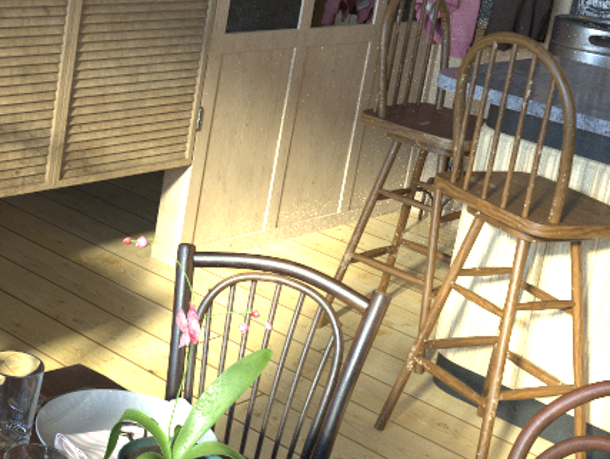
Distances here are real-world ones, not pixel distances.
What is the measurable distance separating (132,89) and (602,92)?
4.74 ft

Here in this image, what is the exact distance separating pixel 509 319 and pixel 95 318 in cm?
136

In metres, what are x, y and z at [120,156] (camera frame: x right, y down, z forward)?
(-0.61, -0.24, 4.23)

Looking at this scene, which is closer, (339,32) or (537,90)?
(537,90)

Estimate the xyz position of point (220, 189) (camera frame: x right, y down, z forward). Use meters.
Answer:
(-0.31, -0.15, 4.75)

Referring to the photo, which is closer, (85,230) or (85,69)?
(85,69)

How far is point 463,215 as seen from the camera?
13.1ft

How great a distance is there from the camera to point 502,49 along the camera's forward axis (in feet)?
17.3

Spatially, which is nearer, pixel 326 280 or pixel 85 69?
pixel 326 280

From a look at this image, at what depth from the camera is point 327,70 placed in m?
5.08

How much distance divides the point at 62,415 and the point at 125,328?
7.17ft

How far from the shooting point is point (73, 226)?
488 centimetres

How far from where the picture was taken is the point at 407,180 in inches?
231

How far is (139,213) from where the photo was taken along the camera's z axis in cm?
518

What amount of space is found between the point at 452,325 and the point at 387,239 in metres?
1.45

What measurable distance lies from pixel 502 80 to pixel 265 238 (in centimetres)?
150

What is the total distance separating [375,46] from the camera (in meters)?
5.29

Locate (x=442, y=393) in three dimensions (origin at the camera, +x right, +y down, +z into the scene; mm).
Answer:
(406, 493, 4099)

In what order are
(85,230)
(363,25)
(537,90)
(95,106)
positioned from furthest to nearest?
(363,25) → (85,230) → (95,106) → (537,90)

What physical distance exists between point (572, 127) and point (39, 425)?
5.86 ft

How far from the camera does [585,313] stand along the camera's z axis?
12.4ft

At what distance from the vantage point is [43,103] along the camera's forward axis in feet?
12.6

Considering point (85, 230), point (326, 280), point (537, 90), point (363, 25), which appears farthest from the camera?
point (363, 25)
